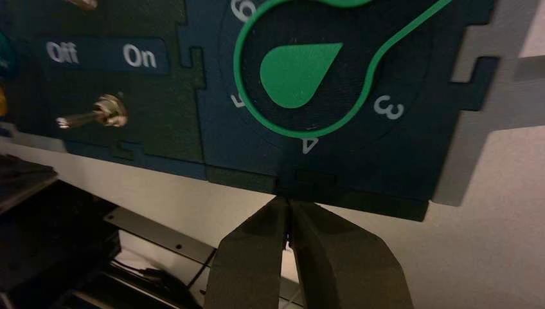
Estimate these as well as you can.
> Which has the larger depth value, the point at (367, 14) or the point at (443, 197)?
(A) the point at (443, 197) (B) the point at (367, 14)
(A) the point at (443, 197)
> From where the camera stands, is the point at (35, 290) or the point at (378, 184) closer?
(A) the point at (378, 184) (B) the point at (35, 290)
(A) the point at (378, 184)
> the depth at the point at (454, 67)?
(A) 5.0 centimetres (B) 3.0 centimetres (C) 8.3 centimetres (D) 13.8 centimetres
(C) 8.3 centimetres
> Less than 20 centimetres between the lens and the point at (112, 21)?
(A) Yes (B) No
(A) Yes
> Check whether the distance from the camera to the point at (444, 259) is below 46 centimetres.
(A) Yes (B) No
(A) Yes
